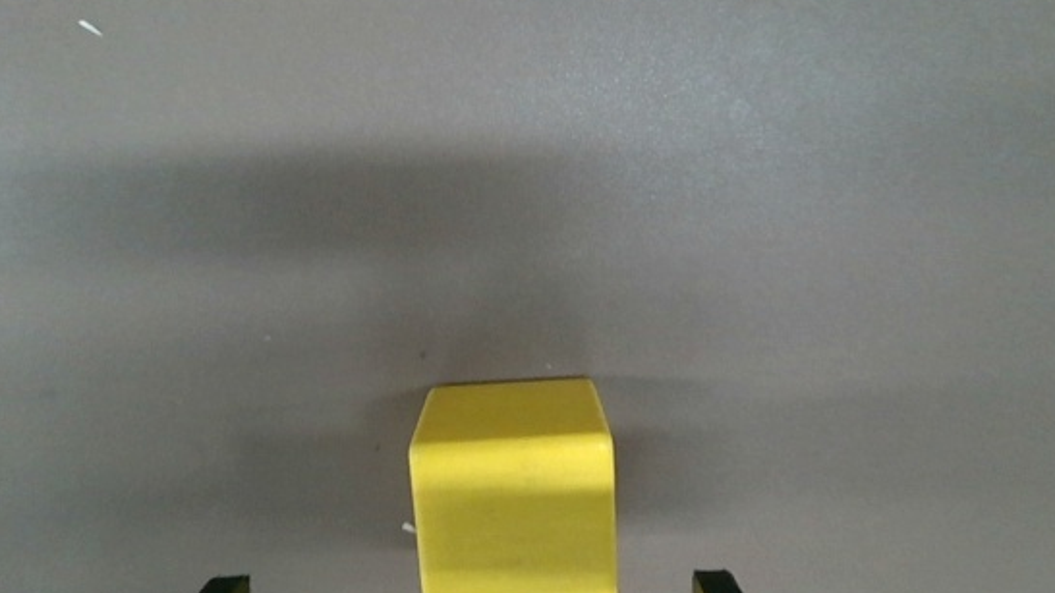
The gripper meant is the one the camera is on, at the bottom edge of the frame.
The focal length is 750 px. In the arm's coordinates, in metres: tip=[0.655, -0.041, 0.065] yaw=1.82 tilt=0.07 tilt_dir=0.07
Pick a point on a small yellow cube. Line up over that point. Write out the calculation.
Small yellow cube: at (514, 499)
Spot straight below the gripper: (479, 538)
Error right in the picture ~ 0.009 m
Error up in the picture ~ 0.010 m
Picture right, in the arm's axes = (cos(yaw), sin(yaw)) = (cos(1.82), sin(1.82)) = (-0.247, 0.969)
Picture up, in the arm's axes = (-sin(yaw), cos(yaw)) = (-0.969, -0.247)
Move = error right * picture right + error up * picture up = 0.009 * (-0.247, 0.969) + 0.010 * (-0.969, -0.247) = (-0.012, 0.006) m
New position = tip + move = (0.655, -0.041) + (-0.012, 0.006) = (0.643, -0.035) m
Distance to move = sqrt((-0.012)**2 + 0.006**2) = 0.013 m
Lined up to begin with (within 0.02 m)? 0.013 < 0.02, so yes
